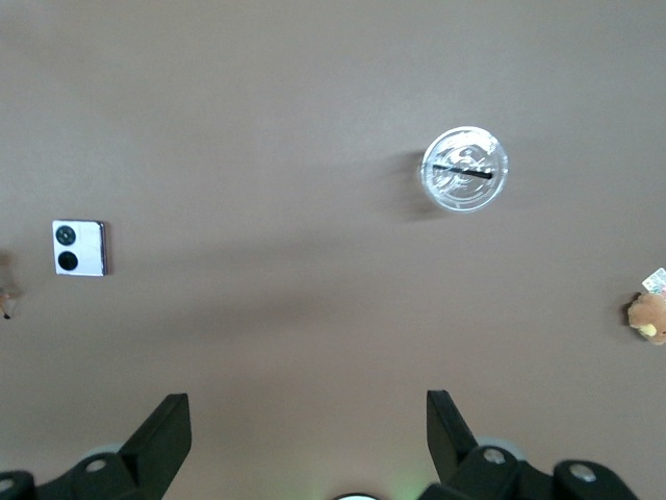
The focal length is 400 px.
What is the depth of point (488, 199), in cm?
46.3
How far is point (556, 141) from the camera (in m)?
0.585
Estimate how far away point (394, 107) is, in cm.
58.3
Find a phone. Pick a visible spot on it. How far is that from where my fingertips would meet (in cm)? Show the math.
Where the fingertips would meet: at (308, 398), depth ≈ 16.4 cm
Phone: at (80, 248), depth ≈ 61.7 cm
Ahead = object depth − fingertip depth = 61.7 − 16.4 = 45.3 cm
Right of the fingertips ≈ -38.3 cm
Down from the fingertips ≈ -6.5 cm
Distance = √(ahead² + right² + down²) = √(45.3² + (-38.3)² + (-6.5)²) = 59.7 cm
